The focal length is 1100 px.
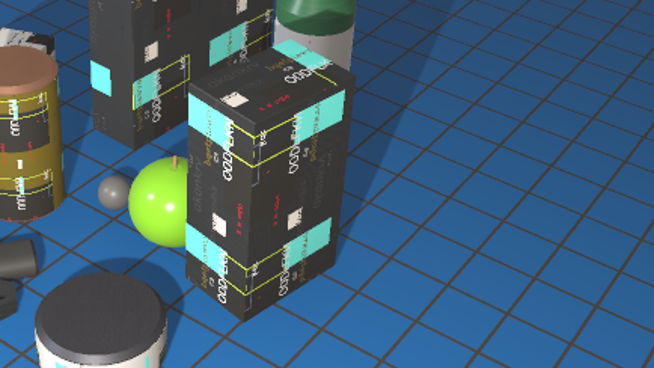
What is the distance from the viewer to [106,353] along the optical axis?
68.6 centimetres

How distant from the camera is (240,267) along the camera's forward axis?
74.3cm

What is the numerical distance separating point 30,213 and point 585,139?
0.485 m

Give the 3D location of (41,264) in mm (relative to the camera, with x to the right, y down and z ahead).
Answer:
(-207, 59, 797)

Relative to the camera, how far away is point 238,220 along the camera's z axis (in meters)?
0.723

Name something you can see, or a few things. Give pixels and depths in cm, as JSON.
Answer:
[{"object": "ball", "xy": [113, 192], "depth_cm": 83.7}, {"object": "can", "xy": [17, 133], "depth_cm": 78.0}]

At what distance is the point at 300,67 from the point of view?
72.8 cm

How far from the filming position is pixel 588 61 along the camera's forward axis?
1105 mm

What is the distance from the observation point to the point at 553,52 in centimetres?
111.5

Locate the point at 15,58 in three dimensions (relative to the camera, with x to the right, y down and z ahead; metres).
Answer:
(-0.227, -0.091, 0.791)

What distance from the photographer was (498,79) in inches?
41.85

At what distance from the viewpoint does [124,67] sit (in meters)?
0.876
